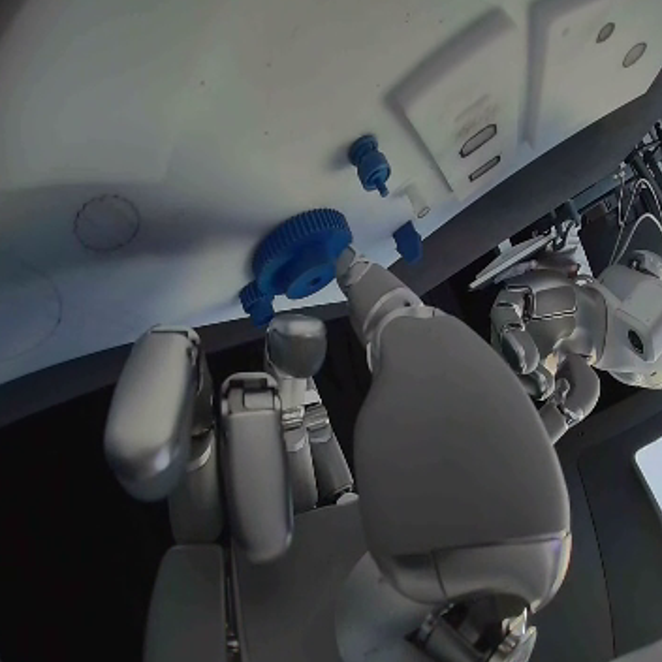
Depth ordering question: the spot at (x=553, y=245) in front of the small blue peg seen at (x=367, y=160) relative to the camera? True or false?
False.
Depth ordering question: the spot at (x=228, y=288) in front of the spot at (x=160, y=309) relative to the camera? True or false?
False.
Depth ordering question: the spot at (x=394, y=236) in front of the spot at (x=305, y=283) relative to the camera? True or false?
False.
Depth ordering question: the spot at (x=298, y=222) in front of the spot at (x=331, y=136) relative to the camera? True or false?
False.
How far is the small blue peg seen at (x=367, y=160) from the spot at (x=331, y=136)?
1.7 centimeters.
